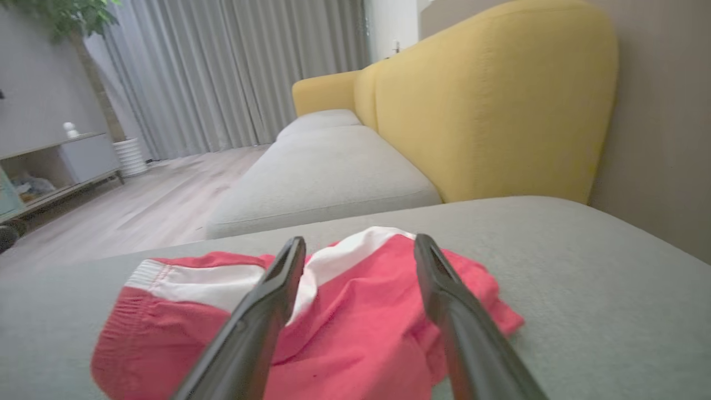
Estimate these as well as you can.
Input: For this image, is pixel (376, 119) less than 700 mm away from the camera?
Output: No
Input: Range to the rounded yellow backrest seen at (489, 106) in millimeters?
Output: 508 mm
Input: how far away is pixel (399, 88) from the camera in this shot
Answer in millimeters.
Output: 988 mm
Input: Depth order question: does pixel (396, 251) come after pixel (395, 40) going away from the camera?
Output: No
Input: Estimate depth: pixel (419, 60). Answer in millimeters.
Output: 768 mm
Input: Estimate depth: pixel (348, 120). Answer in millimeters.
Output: 1844 mm
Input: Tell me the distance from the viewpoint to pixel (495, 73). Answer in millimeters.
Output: 484 mm
